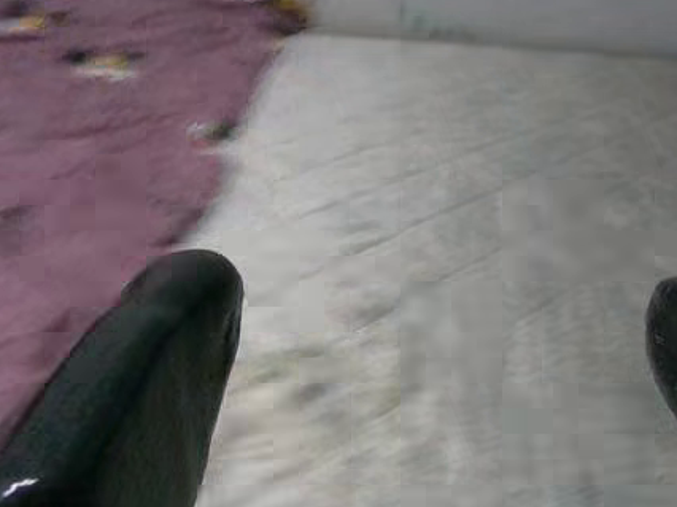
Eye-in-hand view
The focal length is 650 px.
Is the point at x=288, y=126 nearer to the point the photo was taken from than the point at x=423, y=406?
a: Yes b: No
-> b: No
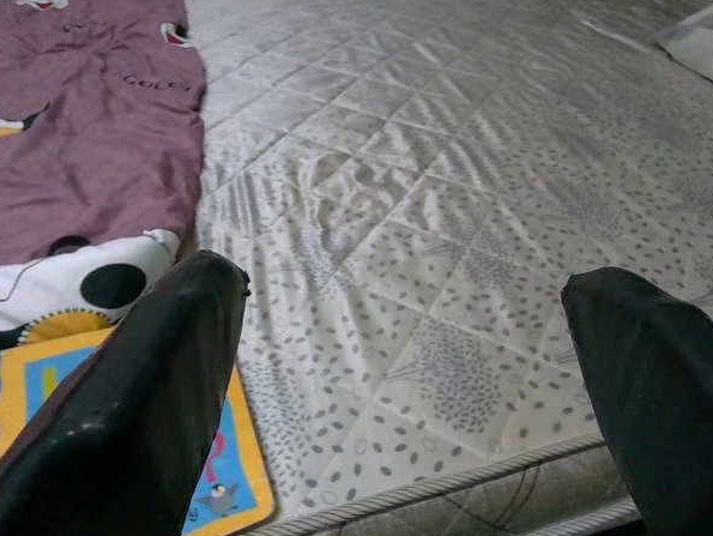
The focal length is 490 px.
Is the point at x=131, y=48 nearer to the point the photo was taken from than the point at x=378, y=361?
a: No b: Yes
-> a: No
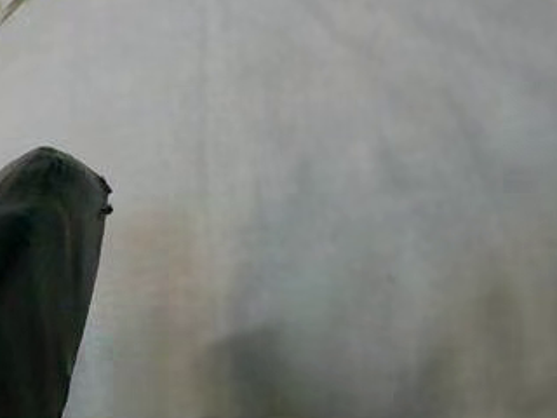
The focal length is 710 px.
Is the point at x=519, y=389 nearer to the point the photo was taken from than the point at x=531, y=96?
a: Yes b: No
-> a: Yes
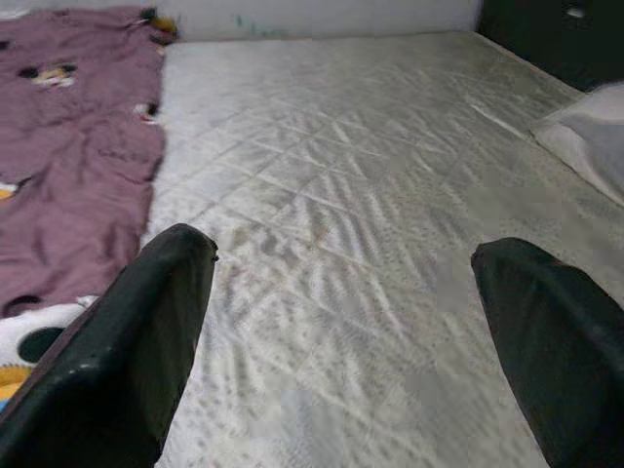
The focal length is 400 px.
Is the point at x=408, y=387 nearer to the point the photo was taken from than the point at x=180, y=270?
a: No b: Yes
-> a: No
